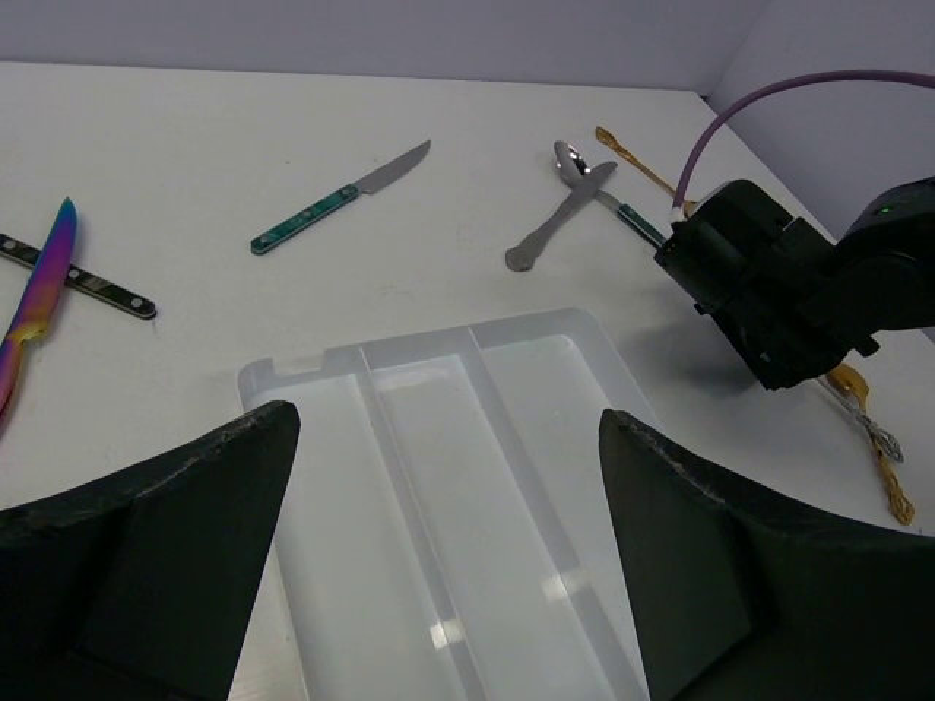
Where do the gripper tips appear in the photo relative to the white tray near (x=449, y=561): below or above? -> above
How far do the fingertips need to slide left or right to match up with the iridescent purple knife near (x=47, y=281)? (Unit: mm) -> 267 to the left
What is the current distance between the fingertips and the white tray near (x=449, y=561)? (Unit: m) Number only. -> 0.216
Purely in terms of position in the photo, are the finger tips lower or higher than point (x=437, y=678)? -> higher
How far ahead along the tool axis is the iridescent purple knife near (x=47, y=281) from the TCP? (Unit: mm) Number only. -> 186
